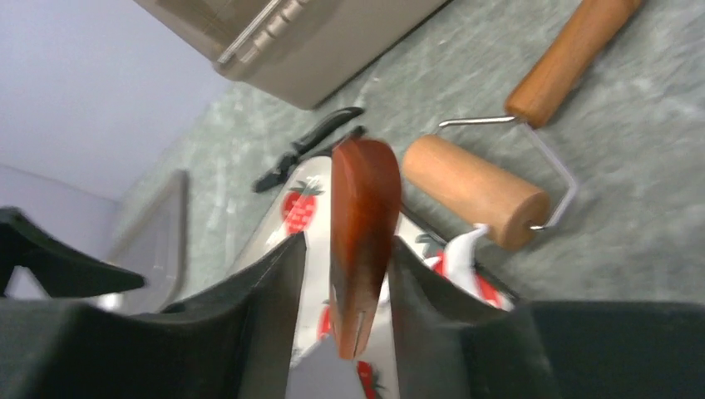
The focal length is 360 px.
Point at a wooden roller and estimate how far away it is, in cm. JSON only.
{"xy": [478, 190], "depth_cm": 21.0}
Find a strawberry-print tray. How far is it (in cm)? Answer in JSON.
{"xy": [299, 211], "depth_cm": 37.7}
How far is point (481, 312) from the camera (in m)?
0.072
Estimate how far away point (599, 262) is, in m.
0.193
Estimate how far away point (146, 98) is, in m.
0.671
